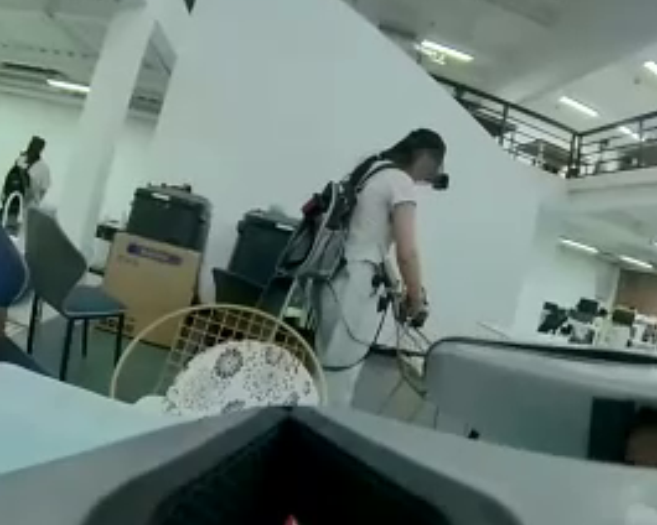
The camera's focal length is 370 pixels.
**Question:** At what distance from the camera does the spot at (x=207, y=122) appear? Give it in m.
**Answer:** About 2.957m.

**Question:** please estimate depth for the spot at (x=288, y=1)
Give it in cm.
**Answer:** About 300.0cm.

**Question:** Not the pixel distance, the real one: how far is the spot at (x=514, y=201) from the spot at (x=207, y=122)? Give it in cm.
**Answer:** About 305.7cm.

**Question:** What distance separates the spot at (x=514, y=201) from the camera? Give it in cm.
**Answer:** About 360.4cm.

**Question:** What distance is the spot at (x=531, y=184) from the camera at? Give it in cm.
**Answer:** About 363.5cm.

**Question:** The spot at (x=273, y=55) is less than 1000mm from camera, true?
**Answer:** No.

